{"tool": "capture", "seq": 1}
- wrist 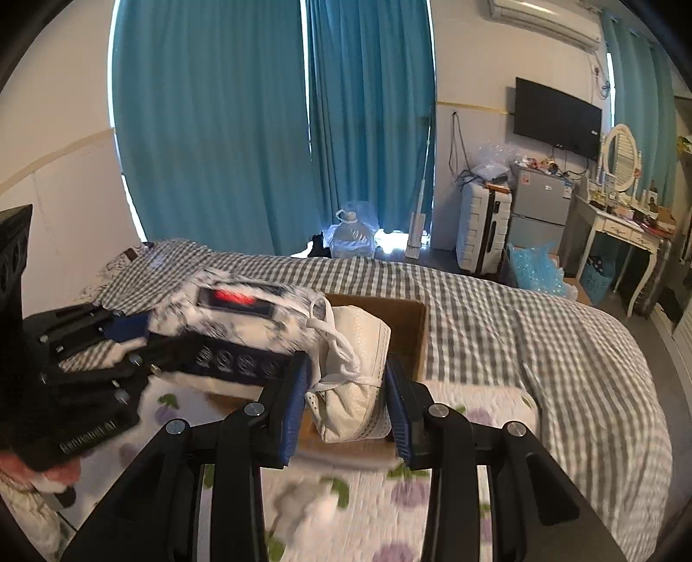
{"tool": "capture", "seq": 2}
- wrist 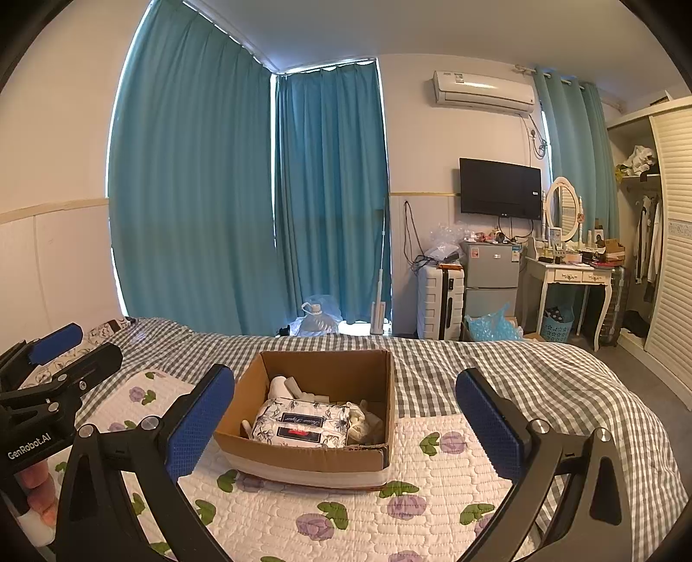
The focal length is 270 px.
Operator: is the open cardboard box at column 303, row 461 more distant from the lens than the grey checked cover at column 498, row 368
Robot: nope
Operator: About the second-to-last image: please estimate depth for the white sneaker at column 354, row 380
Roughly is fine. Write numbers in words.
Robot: ten centimetres
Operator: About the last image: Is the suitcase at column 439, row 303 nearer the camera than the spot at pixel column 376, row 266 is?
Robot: yep
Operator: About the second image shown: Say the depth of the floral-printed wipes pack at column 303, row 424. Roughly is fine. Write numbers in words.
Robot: twenty-nine centimetres
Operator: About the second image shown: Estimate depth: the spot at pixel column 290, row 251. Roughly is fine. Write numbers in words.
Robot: two hundred twenty-one centimetres
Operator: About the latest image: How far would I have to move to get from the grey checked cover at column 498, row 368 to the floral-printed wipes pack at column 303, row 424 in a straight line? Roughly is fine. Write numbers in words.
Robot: forty-two centimetres
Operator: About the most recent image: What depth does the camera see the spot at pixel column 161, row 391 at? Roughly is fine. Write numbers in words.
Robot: forty-four centimetres
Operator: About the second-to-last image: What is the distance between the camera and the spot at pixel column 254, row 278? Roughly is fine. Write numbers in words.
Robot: fifty-six centimetres
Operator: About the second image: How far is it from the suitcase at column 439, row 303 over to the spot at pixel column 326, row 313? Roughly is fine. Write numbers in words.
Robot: seventy-four centimetres
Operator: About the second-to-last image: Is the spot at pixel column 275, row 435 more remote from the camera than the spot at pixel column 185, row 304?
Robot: nope
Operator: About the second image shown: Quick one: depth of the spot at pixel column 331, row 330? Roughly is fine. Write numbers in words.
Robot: one hundred sixty-seven centimetres
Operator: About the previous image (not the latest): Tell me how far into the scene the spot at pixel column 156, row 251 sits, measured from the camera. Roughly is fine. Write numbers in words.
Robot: seventy-five centimetres
